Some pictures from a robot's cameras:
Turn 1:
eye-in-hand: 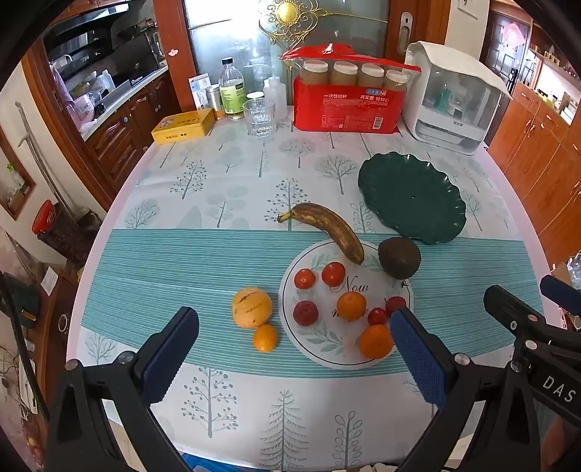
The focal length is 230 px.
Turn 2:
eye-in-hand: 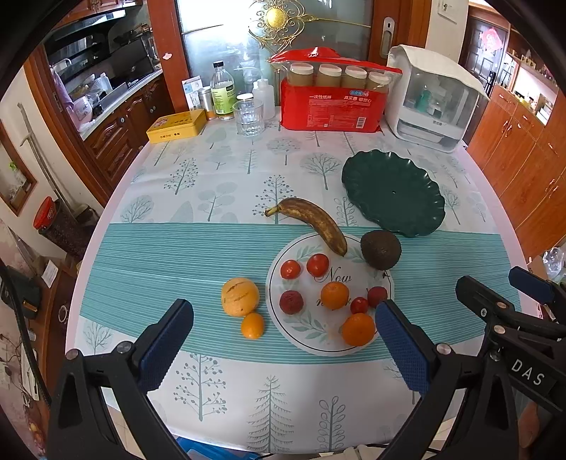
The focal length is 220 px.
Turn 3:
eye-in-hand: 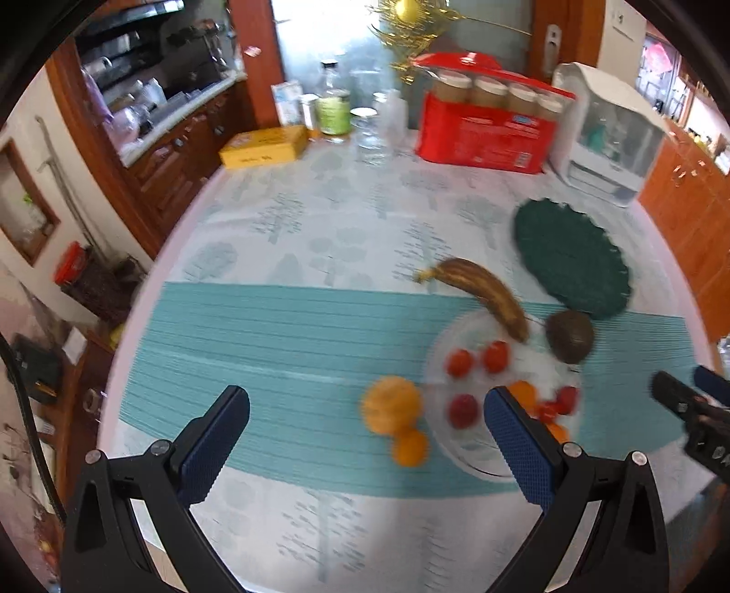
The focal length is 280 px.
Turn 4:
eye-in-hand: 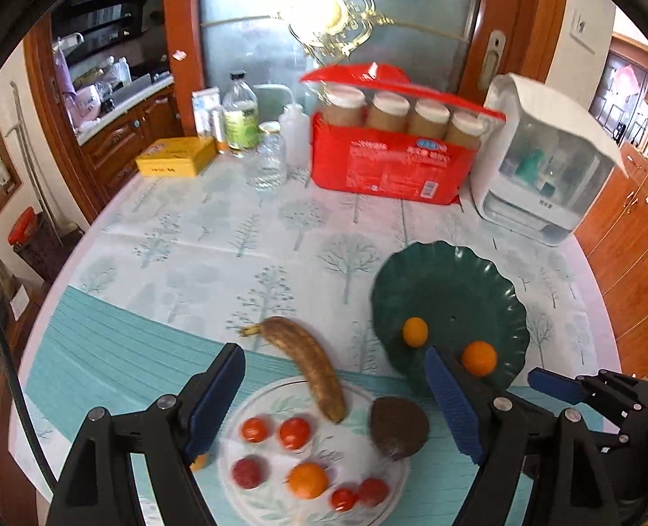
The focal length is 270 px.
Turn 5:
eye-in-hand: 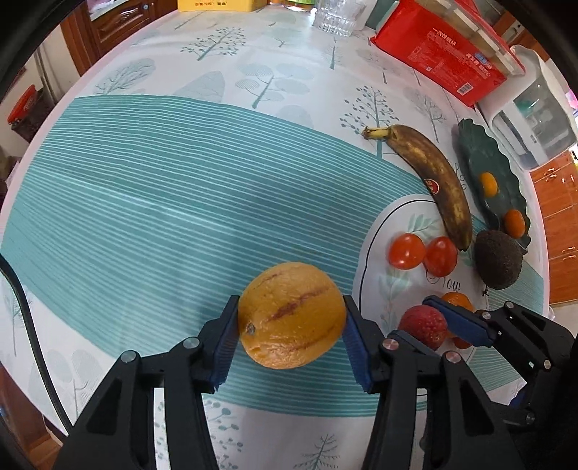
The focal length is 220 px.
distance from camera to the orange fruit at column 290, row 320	83 mm
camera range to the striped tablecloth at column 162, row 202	142 mm
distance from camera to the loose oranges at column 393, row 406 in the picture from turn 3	225 mm
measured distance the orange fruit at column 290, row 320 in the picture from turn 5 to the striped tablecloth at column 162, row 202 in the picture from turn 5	125 mm
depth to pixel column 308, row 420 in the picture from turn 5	126 mm
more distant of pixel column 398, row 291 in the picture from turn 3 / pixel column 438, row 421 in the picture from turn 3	pixel column 398, row 291 in the picture from turn 3
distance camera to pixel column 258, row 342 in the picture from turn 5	87 mm
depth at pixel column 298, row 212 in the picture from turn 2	367 mm
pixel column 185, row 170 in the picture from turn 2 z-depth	480 mm
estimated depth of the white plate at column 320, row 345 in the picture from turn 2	278 mm
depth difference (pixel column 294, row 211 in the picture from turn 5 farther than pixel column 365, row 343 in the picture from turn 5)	82 mm
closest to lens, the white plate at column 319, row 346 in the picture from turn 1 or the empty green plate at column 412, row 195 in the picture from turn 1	the white plate
